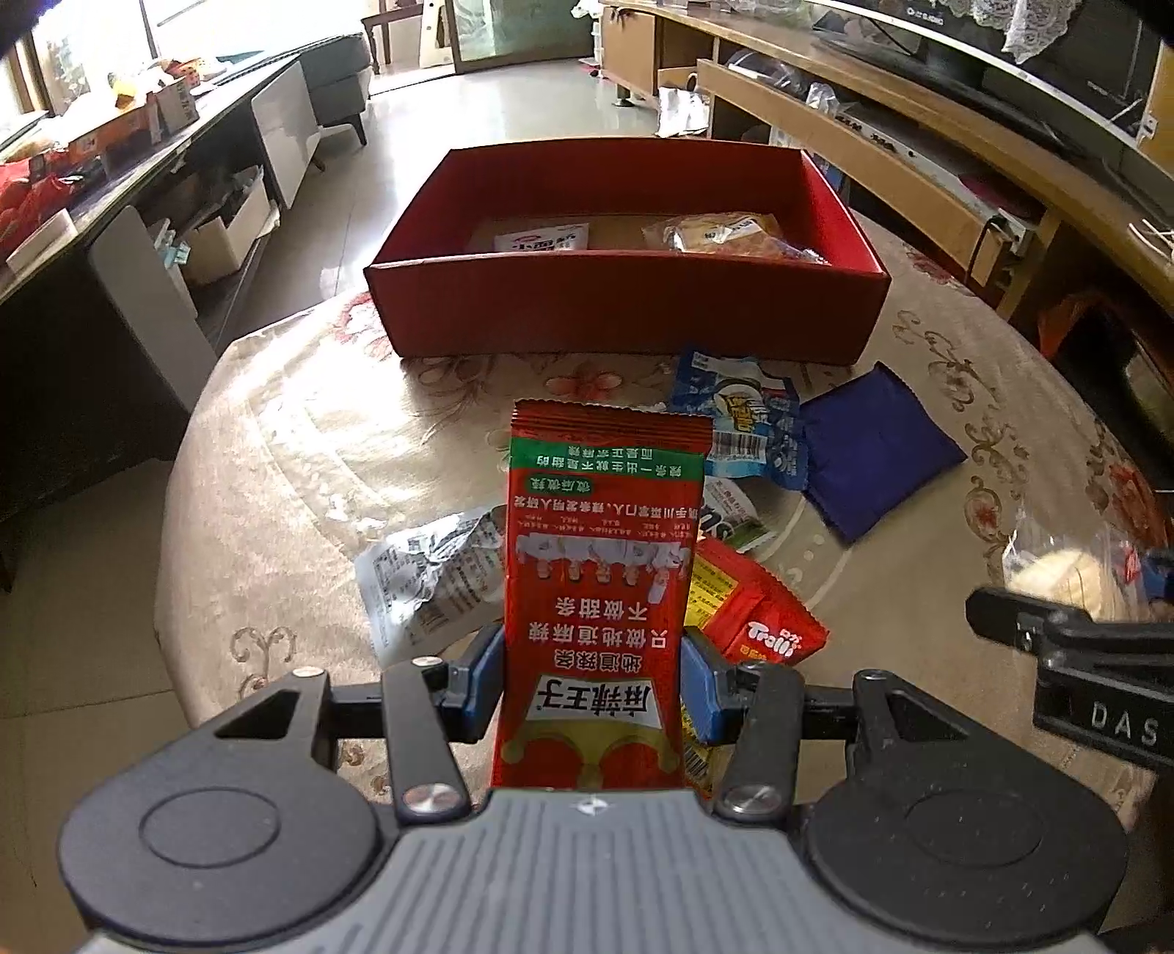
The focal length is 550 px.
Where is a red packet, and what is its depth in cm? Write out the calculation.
Location: (605, 485)
Endpoints: (506, 592), (684, 607)
Size in the image = √((684 − 506)² + (607 − 592)²) = 179 px
Real size ≈ 4.6 cm
Depth = focal length × real size / size in the image = 550 × 4.6 / 179 = 14.1 cm
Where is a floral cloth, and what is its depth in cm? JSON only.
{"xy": [320, 445], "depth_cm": 27.9}
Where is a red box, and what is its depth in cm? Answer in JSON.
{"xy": [446, 296], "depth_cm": 27.0}
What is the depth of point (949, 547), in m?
0.24
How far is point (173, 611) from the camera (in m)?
0.23
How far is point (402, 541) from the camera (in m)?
0.24
